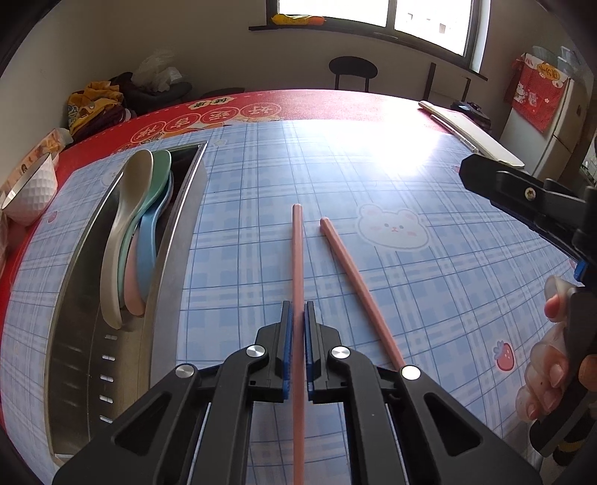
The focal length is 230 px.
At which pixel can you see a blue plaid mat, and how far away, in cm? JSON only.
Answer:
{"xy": [373, 168], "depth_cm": 23.7}

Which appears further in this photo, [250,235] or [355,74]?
[355,74]

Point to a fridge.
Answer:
[527, 137]

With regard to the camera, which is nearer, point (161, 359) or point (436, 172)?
point (161, 359)

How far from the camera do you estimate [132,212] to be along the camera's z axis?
14.3 centimetres

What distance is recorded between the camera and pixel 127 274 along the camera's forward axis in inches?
5.09

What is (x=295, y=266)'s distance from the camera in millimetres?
148

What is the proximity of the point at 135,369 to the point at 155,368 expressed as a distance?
1.98 inches

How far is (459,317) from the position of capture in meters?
0.132

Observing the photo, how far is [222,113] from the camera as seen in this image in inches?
13.47

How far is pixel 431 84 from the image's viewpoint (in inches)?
38.01

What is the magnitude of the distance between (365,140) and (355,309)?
9.45 inches

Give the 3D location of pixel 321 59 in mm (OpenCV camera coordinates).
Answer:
(126, -958, 874)

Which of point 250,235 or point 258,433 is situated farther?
point 250,235

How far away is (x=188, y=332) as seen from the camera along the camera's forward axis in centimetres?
12.7

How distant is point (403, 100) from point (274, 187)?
1.610ft

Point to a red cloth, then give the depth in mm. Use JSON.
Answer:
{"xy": [335, 104], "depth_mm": 370}

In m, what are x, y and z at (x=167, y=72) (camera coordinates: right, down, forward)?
(-0.545, -0.738, 0.636)

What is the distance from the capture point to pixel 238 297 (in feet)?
0.471

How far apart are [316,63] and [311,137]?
1010mm
